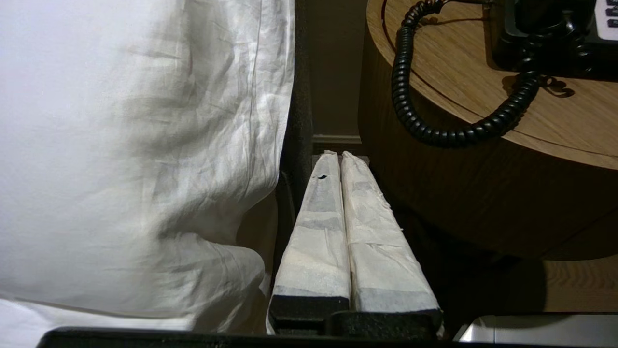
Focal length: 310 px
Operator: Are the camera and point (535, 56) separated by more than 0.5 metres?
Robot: No
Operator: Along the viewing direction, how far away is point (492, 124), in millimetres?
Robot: 231 millimetres
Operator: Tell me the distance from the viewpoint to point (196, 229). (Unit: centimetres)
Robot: 21.4 centimetres
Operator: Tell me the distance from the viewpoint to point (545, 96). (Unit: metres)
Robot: 0.268 metres
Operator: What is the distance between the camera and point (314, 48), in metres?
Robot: 0.687 metres
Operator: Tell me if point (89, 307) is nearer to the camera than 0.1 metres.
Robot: No
